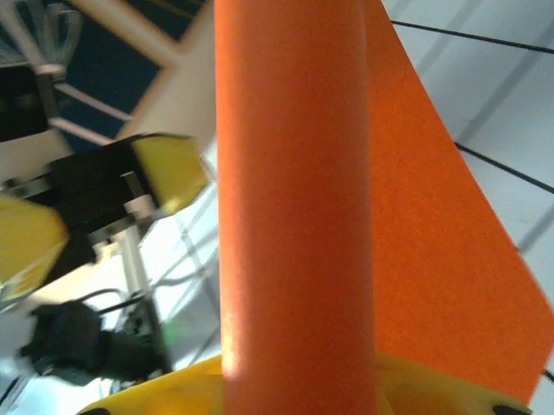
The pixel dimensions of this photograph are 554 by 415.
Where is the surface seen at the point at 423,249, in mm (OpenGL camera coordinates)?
(45, -13, -119)

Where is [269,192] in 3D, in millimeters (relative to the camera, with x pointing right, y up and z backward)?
(-1, 2, -51)

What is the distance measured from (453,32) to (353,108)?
419 mm

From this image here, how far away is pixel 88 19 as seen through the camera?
1.988ft

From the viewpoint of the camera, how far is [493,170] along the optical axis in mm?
309

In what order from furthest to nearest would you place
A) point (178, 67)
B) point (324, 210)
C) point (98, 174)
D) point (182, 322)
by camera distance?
1. point (178, 67)
2. point (182, 322)
3. point (98, 174)
4. point (324, 210)

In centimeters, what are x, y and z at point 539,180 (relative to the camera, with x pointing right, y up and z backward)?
(19.0, 2.0, -28.0)

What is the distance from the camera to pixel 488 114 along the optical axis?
333 millimetres

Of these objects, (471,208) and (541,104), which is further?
(541,104)

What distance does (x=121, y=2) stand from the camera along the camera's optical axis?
0.612 m

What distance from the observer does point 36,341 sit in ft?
1.429

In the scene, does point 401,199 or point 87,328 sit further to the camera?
point 87,328

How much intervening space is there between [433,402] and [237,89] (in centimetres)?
6.2

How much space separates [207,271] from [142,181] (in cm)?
26.5

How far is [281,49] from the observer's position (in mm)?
52

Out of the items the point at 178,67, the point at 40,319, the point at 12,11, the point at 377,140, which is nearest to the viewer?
the point at 377,140

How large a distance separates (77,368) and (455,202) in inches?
18.47

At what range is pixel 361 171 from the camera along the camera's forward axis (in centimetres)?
5.4

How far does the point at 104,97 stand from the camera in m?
0.660

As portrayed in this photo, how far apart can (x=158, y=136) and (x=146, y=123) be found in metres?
0.456

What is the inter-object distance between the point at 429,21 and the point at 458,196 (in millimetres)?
381

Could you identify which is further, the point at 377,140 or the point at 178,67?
the point at 178,67

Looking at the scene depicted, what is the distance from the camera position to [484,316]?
12.3 centimetres
